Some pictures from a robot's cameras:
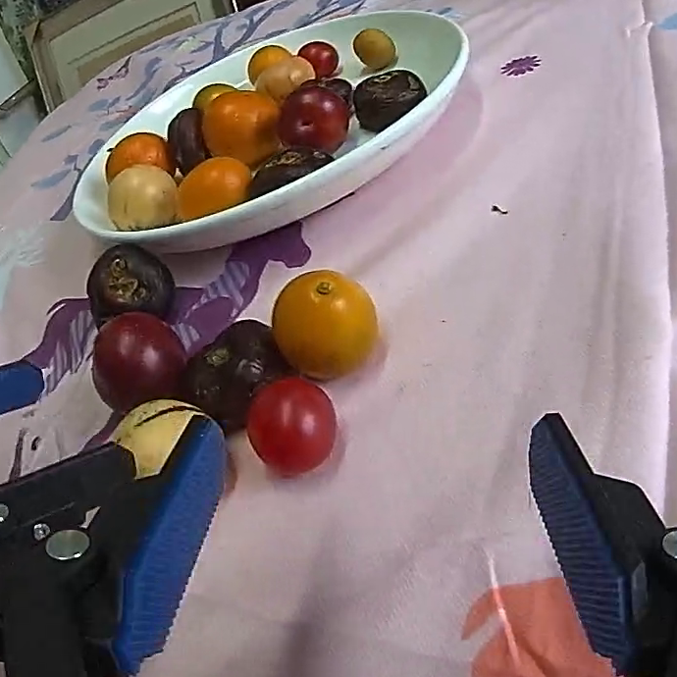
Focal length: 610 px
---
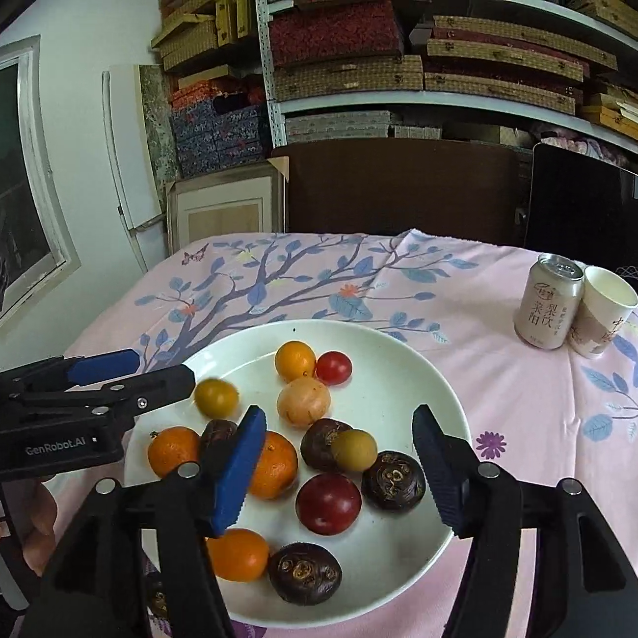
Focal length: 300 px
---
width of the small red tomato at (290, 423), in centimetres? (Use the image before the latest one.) 2.8 cm
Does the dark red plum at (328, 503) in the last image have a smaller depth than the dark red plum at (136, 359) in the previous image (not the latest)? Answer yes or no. Yes
